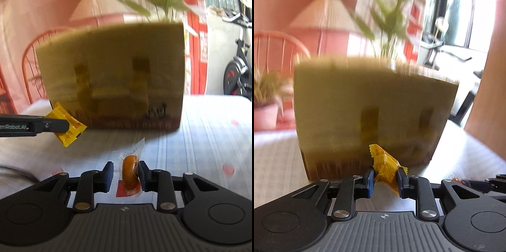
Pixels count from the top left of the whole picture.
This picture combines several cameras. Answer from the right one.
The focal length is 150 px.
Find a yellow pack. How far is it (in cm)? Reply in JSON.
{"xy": [386, 167], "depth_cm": 13.1}
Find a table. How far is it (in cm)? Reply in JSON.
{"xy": [264, 159], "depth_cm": 26.3}
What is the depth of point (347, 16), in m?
0.38
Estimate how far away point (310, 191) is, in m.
0.08
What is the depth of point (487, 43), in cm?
101.5
